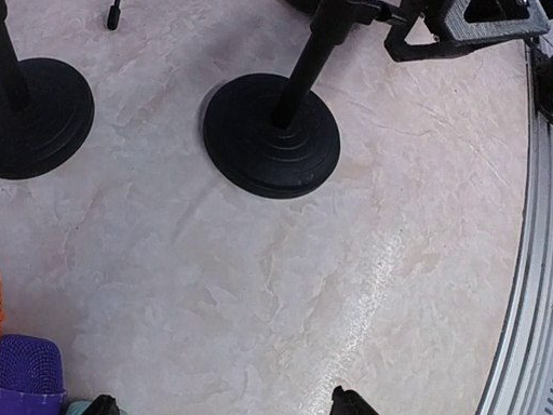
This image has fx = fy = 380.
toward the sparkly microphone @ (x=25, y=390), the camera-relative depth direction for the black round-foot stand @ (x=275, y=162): closer
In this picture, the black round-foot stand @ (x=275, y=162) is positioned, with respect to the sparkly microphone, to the right.
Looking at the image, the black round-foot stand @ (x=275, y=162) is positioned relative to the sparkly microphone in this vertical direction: up.
